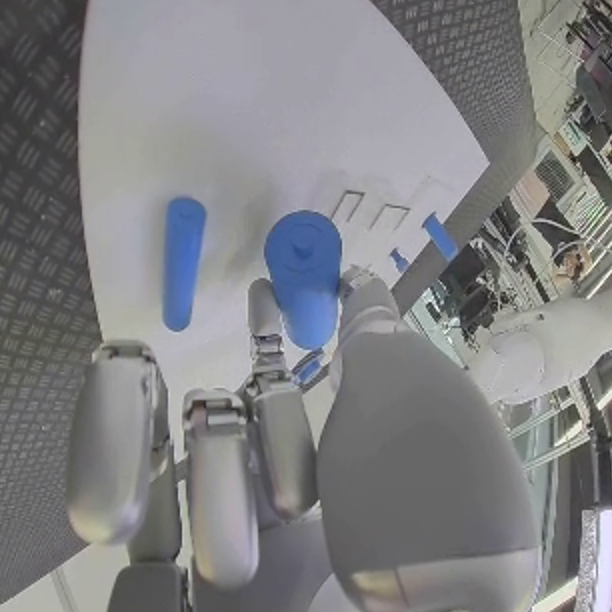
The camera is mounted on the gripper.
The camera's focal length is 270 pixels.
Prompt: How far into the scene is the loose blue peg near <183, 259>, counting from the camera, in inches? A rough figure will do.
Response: 4

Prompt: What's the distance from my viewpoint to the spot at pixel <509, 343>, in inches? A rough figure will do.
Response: 12

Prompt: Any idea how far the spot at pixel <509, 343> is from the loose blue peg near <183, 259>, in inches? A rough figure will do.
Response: 15

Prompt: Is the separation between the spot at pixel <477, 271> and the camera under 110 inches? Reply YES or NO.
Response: YES

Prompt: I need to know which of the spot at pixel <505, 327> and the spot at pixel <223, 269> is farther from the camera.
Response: spot at pixel <505, 327>

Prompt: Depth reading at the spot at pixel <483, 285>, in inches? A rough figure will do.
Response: 65

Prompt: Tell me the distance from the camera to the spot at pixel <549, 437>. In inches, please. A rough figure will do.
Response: 71

